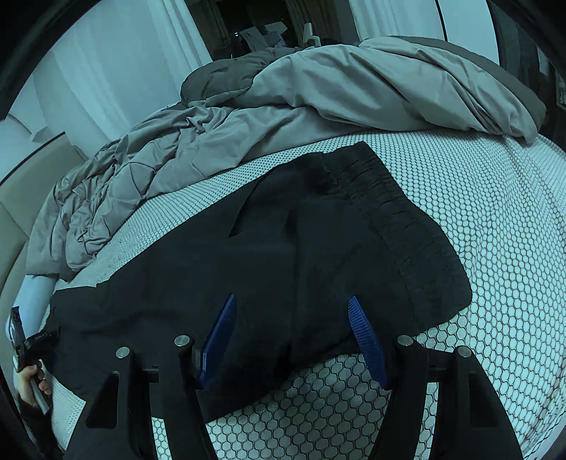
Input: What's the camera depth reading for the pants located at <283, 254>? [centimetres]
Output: The distance from the camera to the pants located at <283, 254> comes out to 19.4 centimetres.
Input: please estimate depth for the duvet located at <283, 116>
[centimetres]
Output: The camera is separated from the duvet located at <283, 116> by 41.0 centimetres.
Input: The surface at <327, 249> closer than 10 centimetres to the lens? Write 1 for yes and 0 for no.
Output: 0
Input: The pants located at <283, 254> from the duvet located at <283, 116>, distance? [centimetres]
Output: The actual distance between the pants located at <283, 254> and the duvet located at <283, 116> is close to 35.0 centimetres.
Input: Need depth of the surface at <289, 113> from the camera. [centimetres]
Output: The camera is separated from the surface at <289, 113> by 40.8 centimetres.
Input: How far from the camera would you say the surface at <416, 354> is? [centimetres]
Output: Looking through the camera, the surface at <416, 354> is about 6.2 centimetres away.
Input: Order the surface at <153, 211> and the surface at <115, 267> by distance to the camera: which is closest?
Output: Measured from the camera, the closer of the surface at <153, 211> and the surface at <115, 267> is the surface at <115, 267>.
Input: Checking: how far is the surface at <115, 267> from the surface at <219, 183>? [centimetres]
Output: The surface at <115, 267> and the surface at <219, 183> sit about 29.9 centimetres from each other.
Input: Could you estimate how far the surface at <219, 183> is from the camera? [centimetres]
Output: Along the camera's viewing axis, the surface at <219, 183> is 43.0 centimetres out.
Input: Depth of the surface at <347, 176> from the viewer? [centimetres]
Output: The surface at <347, 176> sits 19.0 centimetres from the camera.
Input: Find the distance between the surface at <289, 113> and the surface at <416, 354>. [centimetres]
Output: The surface at <416, 354> lies at a distance from the surface at <289, 113> of about 46.8 centimetres.
